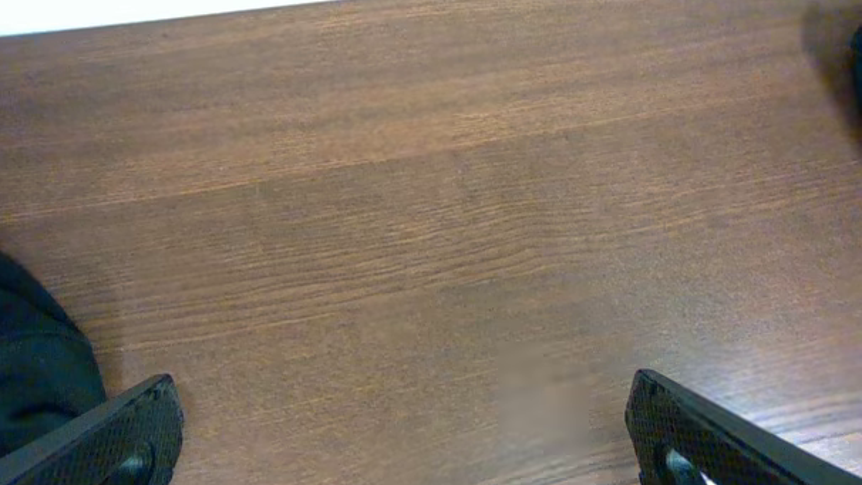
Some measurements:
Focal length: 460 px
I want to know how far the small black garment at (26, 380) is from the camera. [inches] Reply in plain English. It's about 10.4 inches away.
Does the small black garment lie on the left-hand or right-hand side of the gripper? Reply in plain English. Left for the small black garment.
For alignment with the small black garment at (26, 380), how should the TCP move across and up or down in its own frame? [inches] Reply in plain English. You'd move 8.7 inches left and 4.7 inches down.
